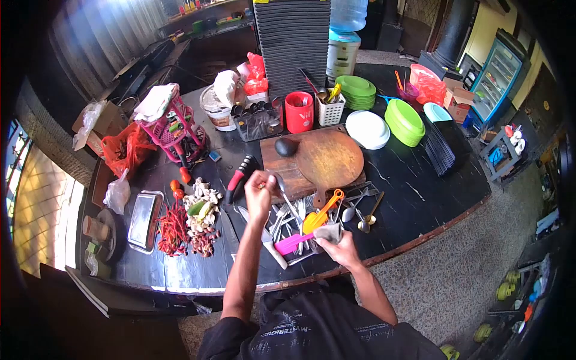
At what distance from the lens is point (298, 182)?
672 mm

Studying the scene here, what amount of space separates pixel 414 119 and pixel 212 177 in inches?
37.53

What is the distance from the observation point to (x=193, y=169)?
0.753 m

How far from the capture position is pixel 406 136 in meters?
0.730

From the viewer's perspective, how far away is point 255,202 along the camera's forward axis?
0.419m

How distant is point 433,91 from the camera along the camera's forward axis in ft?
2.575

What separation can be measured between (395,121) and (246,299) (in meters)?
0.909

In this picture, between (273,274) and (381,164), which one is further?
(381,164)

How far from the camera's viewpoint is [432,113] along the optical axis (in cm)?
74.1

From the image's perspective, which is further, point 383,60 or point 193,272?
point 383,60

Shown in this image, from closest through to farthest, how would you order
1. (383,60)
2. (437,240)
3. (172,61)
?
(437,240), (172,61), (383,60)

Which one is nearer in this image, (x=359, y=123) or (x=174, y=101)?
(x=174, y=101)

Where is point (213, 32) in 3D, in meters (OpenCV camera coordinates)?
(-1.076, -2.064, 1.811)

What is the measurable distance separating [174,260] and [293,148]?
66.1 cm

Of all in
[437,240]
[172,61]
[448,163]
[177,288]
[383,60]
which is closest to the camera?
[177,288]

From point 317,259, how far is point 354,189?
0.967 feet

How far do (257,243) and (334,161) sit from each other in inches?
16.83

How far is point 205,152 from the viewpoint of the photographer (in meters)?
0.792

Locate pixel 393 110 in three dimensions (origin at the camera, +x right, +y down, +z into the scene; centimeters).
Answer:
(50.2, -33.2, 74.2)

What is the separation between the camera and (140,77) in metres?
1.128

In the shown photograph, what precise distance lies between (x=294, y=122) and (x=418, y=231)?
693 millimetres

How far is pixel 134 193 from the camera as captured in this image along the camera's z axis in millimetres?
727

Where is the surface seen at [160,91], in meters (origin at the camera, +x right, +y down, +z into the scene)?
(-0.510, -0.344, 0.531)
